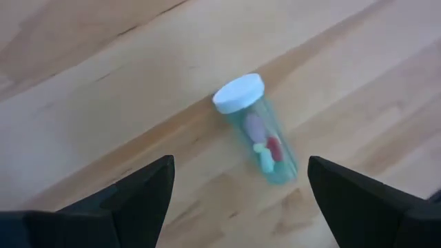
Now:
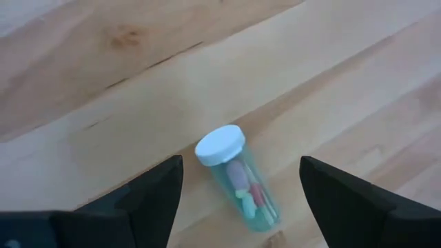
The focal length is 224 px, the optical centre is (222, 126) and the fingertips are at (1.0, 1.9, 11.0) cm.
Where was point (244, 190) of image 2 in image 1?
[261, 144]
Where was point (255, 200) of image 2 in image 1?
[273, 155]
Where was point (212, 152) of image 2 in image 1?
[230, 100]
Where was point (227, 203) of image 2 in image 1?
[246, 155]
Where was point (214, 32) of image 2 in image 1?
out of view
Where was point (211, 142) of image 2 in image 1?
[230, 91]
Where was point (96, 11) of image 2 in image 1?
out of view
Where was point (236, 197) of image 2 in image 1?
[254, 151]
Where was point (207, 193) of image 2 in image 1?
[226, 145]
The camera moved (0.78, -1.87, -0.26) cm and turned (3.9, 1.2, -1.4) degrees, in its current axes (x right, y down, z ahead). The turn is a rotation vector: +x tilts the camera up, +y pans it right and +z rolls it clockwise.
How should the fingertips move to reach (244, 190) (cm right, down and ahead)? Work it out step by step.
Match in image 1: (261, 144)
Lens distortion: small
With the camera's turn undone = (261, 144) rotated by (-3.9, -1.2, 1.4) degrees = (256, 160)
Shift in y = 160 - 190 = -30 px
Pixels from centre = 160 - 126 = 34 px
Depth = (focal length · move down - pixels from centre · move ahead) / shift = (224 · (-1.87) - 34 · (-0.26)) / (-30) = (-418.88 - (-8.84)) / (-30) = -410.04 / (-30) = 13.7 cm
Right of the camera = (x - centre x) · depth / focal length = (244 - 222) · 13.7 / 224 = 1.3 cm
Down from the camera = (y - centre y) · depth / focal length = (190 - 126) · 13.7 / 224 = 3.9 cm
From the fingertips = (right, down, depth) - fingertips = (1.3, 3.9, 13.7) - (1.0, 1.9, 11.0) = (0.3, 2.0, 2.7) cm
If I closed now, would that point be between the fingertips? no
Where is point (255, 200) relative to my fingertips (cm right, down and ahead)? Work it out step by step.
Match in image 1: (273, 155)
Lens distortion: small
With the camera's turn undone = (273, 155) rotated by (-3.9, -1.2, 1.4) degrees = (268, 172)
Shift in y = 172 - 200 = -28 px
Pixels from centre = 172 - 126 = 46 px
Depth = (focal length · move down - pixels from centre · move ahead) / shift = (224 · (-1.87) - 46 · (-0.26)) / (-28) = (-418.88 - (-11.96)) / (-28) = -406.92 / (-28) = 14.5 cm
Right of the camera = (x - centre x) · depth / focal length = (255 - 222) · 14.5 / 224 = 2.1 cm
Down from the camera = (y - centre y) · depth / focal length = (200 - 126) · 14.5 / 224 = 4.8 cm
From the fingertips = (right, down, depth) - fingertips = (2.1, 4.8, 14.5) - (1.0, 1.9, 11.0) = (1.1, 2.9, 3.5) cm
If I closed now, would that point be between the fingertips? no
